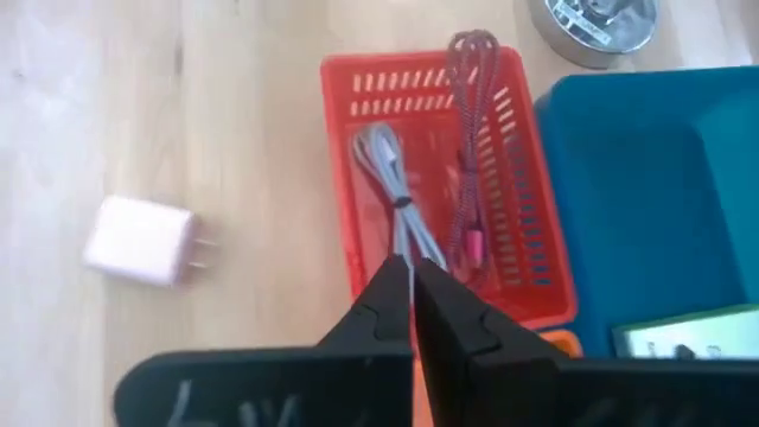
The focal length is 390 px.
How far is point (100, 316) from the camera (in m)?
0.212
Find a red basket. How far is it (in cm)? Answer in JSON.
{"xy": [388, 88], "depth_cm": 22.4}
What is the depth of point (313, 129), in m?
0.249
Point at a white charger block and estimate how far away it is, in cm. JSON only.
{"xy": [140, 237], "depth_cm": 19.9}
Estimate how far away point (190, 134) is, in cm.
23.6
